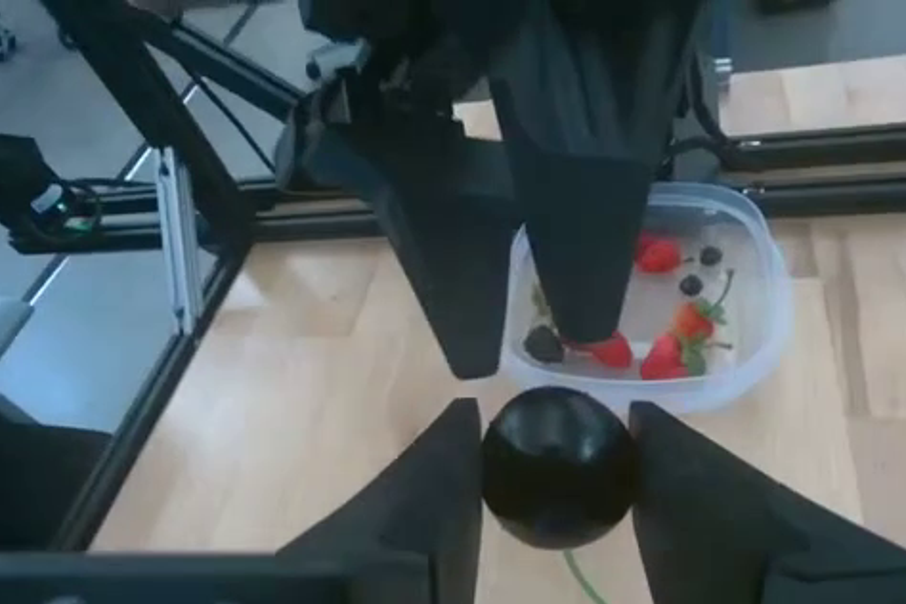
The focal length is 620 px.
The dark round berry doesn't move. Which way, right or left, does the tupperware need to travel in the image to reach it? Left
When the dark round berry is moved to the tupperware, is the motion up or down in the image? Up
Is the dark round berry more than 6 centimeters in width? Nope
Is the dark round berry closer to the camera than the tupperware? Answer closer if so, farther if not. Closer
